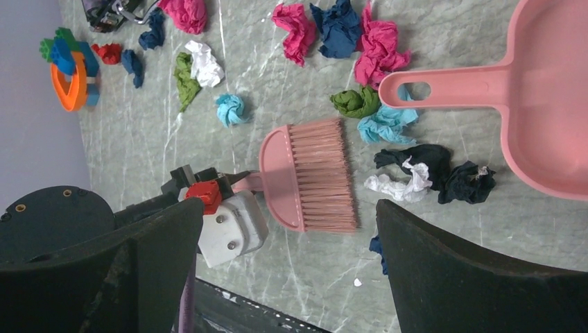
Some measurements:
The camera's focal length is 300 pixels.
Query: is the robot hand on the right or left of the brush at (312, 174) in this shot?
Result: Left
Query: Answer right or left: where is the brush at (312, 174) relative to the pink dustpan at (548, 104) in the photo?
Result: Left
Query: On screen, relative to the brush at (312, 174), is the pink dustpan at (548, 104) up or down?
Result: Up
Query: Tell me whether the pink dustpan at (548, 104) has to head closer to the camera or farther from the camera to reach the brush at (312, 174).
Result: Farther
